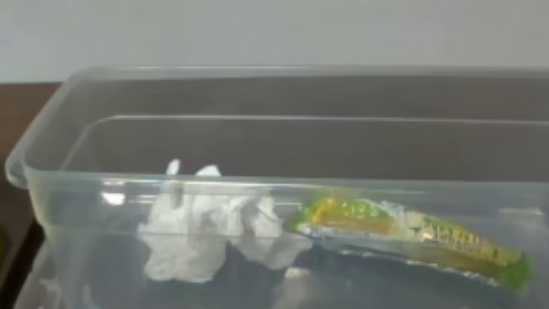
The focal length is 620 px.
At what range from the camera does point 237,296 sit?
30.9 centimetres

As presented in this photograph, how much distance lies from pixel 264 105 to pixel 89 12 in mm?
275

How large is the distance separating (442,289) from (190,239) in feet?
0.42

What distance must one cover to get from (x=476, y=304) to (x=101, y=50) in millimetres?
425

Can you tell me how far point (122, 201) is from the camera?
27.6 cm

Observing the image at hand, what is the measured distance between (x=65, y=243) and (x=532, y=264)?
0.23 metres

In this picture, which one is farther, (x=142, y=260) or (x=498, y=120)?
(x=498, y=120)

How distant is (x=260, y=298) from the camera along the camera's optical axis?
0.31 meters

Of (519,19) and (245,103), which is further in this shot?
(519,19)

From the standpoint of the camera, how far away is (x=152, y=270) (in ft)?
0.99

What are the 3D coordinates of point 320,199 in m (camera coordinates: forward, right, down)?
(0.276, 0.020, 0.020)

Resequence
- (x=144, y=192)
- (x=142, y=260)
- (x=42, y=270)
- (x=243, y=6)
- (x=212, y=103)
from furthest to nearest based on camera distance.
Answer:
(x=243, y=6) → (x=212, y=103) → (x=42, y=270) → (x=142, y=260) → (x=144, y=192)

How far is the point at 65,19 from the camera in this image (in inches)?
22.59

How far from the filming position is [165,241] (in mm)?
292

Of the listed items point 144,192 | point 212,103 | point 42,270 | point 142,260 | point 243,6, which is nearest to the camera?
point 144,192

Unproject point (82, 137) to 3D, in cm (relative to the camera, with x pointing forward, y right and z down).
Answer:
(34.9, -11.2, -1.0)

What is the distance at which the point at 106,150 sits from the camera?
37.5 cm

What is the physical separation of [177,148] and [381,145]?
0.13 metres

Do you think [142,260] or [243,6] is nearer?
[142,260]

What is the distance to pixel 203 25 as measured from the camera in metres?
0.58

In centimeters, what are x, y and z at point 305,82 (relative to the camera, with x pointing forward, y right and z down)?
(37.7, 1.8, -4.4)

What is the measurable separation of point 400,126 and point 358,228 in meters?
0.12

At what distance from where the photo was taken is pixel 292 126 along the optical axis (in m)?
0.39
